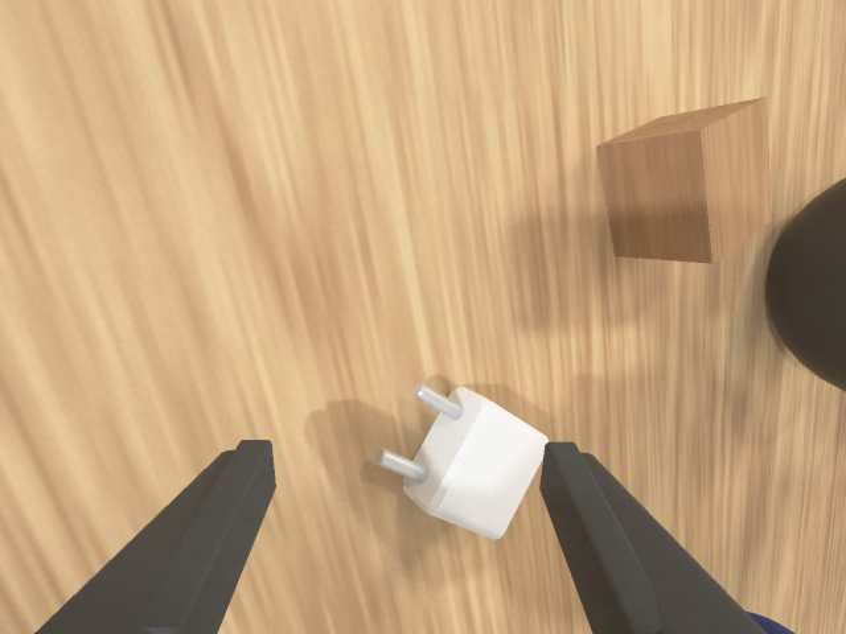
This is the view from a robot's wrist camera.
Operator: Should the hand be moved left or right to match up with the charger? Use a full sentence.
Robot: The charger is positioned to the gripper's right.
Operator: the move, not forward, that aims the claw at the block? Answer in cm. Use a full sentence.
Robot: Getting the TCP in line with the block takes 7.9 cm right and 4.8 cm up.
Operator: Verify: TCP axis passes within 2 cm of the point at (x=380, y=382). True or false?
Robot: true
